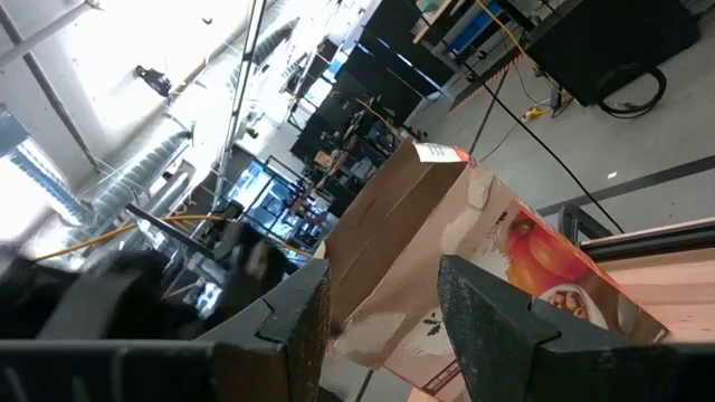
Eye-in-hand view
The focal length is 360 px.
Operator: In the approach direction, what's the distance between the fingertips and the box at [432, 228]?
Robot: 17.0 centimetres.
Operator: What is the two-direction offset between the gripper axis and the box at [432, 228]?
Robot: 5.2 centimetres right and 6.5 centimetres down.
